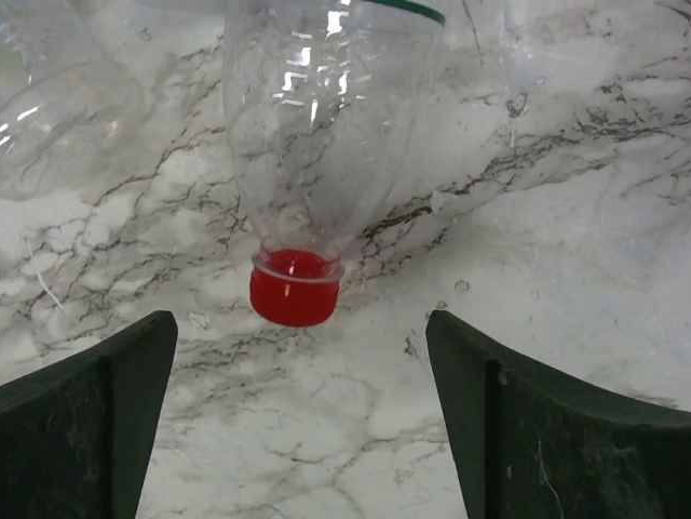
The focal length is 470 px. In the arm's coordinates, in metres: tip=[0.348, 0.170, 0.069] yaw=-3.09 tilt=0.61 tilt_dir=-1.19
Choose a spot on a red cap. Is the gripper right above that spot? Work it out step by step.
Red cap: at (295, 287)
Where the gripper would land: (305, 308)
Error right in the image ≈ -0.004 m
Error up in the image ≈ 0.008 m
Image right, in the arm's axes = (cos(yaw), sin(yaw)) = (cos(-3.09), sin(-3.09)) = (-0.999, -0.052)
Image up, in the arm's axes = (-sin(yaw), cos(yaw)) = (0.052, -0.999)
Move = error right × image right + error up × image up = -0.004 × (-0.999, -0.052) + 0.008 × (0.052, -0.999) = (0.004, -0.008) m
Goal = tip + move = (0.348, 0.170) + (0.004, -0.008) = (0.352, 0.162) m
Length of the move = √(0.004² + (-0.008)²) = 0.009 m
Lined up (within 0.02 m)? 0.009 < 0.02, so yes
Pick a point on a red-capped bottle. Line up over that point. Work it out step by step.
Red-capped bottle: at (323, 107)
Where the gripper would land: (305, 308)
Error right in the image ≈ -0.003 m
Error up in the image ≈ 0.065 m
Image right, in the arm's axes = (cos(yaw), sin(yaw)) = (cos(-3.09), sin(-3.09)) = (-0.999, -0.052)
Image up, in the arm's axes = (-sin(yaw), cos(yaw)) = (0.052, -0.999)
Move = error right × image right + error up × image up = -0.003 × (-0.999, -0.052) + 0.065 × (0.052, -0.999) = (0.006, -0.065) m
Goal = tip + move = (0.348, 0.170) + (0.006, -0.065) = (0.354, 0.105) m
Length of the move = √(0.006² + (-0.065)²) = 0.065 m
Lined up already (within 0.02 m)? 0.065 ≥ 0.02, so no
